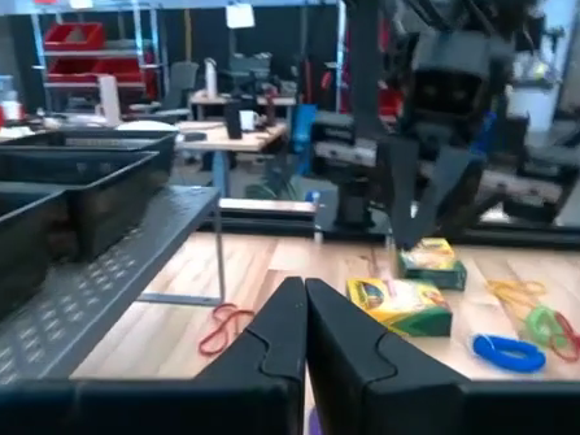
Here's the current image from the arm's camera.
Operator: Estimate the camera's range to the point at x=20, y=249.
Robot: From the viewpoint of this photo, the point at x=20, y=249 is 20.6 cm away.
Operator: which of the point at x=9, y=379 and the point at x=66, y=295 does the camera see from farther away
Robot: When the point at x=9, y=379 and the point at x=66, y=295 are compared by camera distance, the farther is the point at x=66, y=295.
Operator: Depth of the point at x=51, y=347 from the viewer?
Robot: Looking through the camera, the point at x=51, y=347 is about 18.4 cm away.
